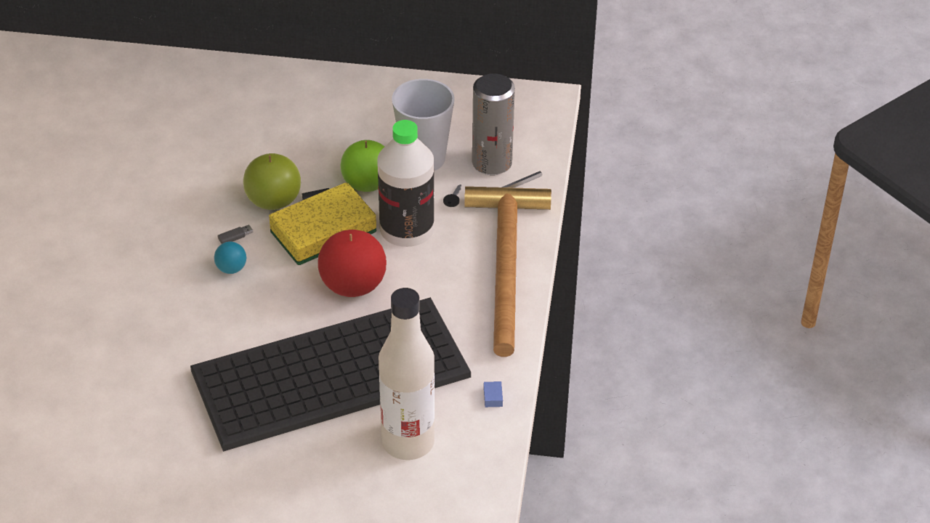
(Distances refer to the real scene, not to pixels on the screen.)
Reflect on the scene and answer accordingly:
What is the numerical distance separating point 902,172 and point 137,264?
4.669ft

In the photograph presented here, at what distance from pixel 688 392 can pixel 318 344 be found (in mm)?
1338

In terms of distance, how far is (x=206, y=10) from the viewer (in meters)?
2.631

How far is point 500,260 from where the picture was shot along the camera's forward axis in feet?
7.339

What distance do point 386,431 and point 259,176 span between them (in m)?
0.430

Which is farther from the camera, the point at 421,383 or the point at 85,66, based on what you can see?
the point at 85,66

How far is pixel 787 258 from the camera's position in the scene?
11.788 feet

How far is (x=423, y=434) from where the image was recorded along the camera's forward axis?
2022mm

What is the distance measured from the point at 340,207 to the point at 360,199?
28mm

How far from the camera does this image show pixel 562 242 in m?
2.860

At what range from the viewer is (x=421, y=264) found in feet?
7.426

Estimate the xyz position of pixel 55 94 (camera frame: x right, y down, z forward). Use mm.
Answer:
(-560, -229, 2491)

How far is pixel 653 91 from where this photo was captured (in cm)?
395.5

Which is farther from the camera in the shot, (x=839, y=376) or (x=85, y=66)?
(x=839, y=376)

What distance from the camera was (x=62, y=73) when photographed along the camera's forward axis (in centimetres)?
252.4

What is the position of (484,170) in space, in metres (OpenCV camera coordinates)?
(0.025, -0.119, 2.373)

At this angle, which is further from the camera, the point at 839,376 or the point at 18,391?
the point at 839,376

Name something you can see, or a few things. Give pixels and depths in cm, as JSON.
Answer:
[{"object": "block", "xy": [492, 394], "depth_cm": 209.9}]
